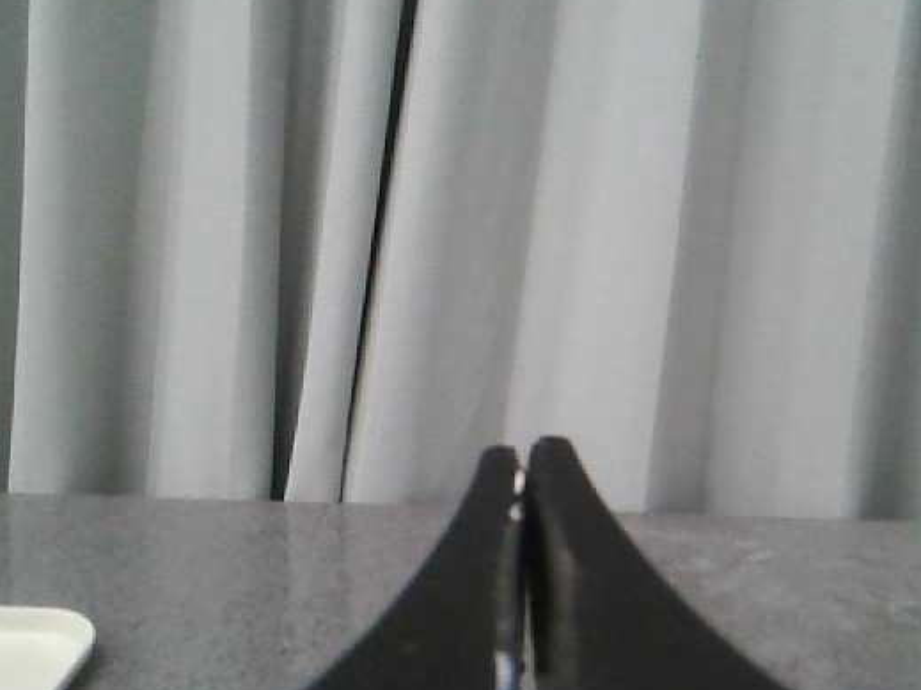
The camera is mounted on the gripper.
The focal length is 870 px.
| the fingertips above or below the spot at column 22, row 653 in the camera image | above |
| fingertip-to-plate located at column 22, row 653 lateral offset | left: 9.7in |
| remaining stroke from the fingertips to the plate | 9.3in |
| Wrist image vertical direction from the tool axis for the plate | down |
